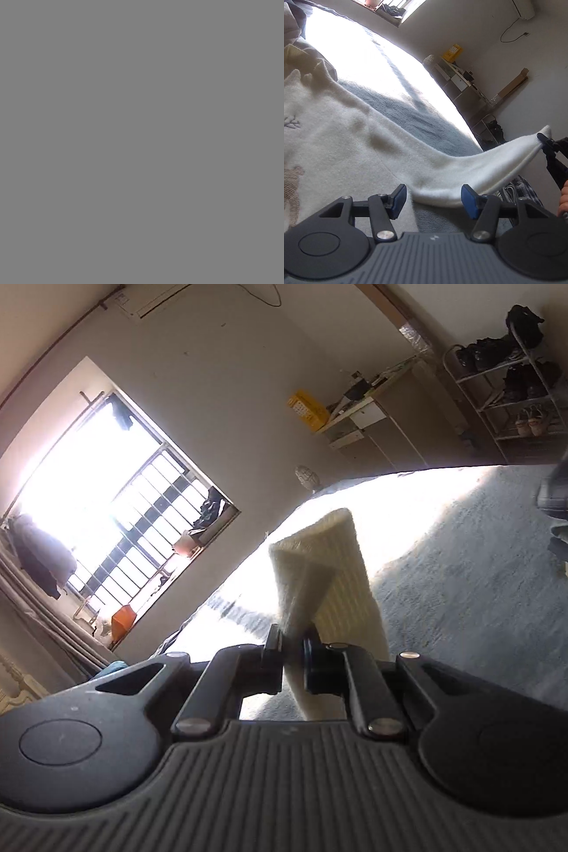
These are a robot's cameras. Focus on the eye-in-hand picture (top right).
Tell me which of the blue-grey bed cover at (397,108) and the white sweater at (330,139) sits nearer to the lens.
white sweater

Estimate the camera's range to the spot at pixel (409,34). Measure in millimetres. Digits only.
1738

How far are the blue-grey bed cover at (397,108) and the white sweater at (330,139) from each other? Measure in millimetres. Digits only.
267

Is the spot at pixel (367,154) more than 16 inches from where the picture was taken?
no

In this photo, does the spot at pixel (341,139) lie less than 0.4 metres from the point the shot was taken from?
yes

